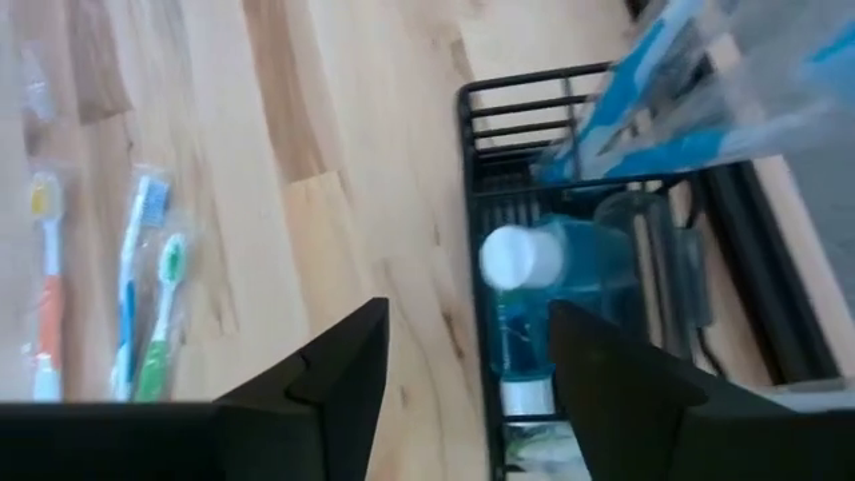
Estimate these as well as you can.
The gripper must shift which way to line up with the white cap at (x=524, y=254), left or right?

right

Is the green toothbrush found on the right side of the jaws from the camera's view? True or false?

false

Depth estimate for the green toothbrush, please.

around 25.9 cm

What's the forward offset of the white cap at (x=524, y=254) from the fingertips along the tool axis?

around 4.5 cm

